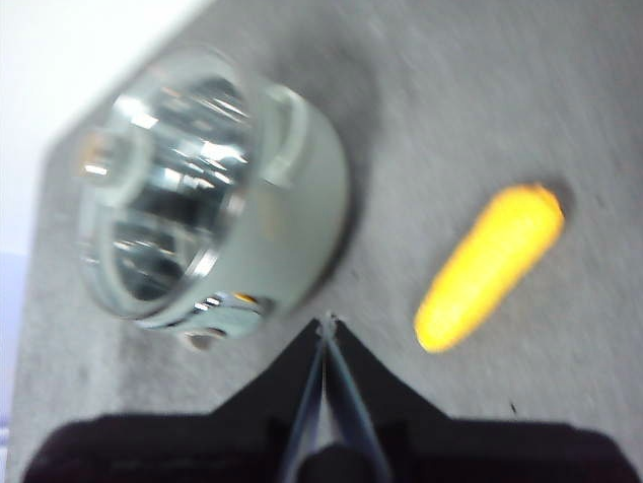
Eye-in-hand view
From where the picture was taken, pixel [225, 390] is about 48.9cm away.
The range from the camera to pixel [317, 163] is 37.9cm.
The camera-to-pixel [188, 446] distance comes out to 5.3cm.
